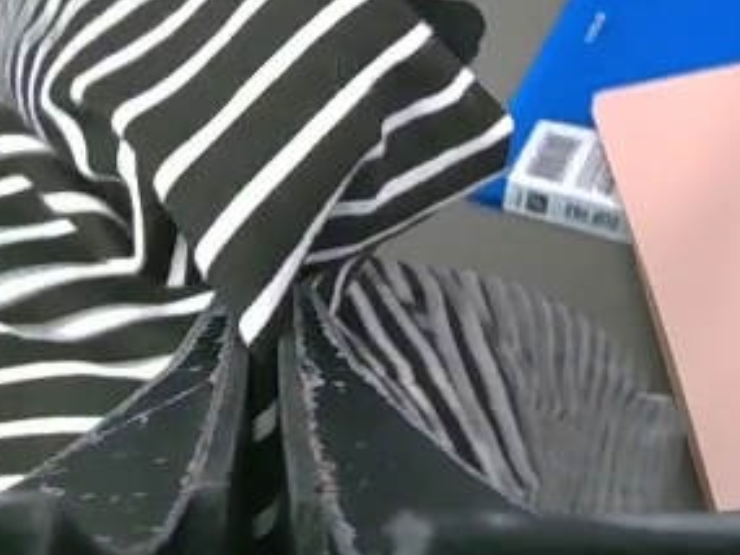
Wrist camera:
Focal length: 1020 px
* **fabric position in the image:** (216,99)
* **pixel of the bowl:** No bowl in this image
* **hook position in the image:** Hook not visible
* **the spot at pixel (294,328) vs the spot at pixel (232,40) nearer camera:** spot at pixel (294,328)
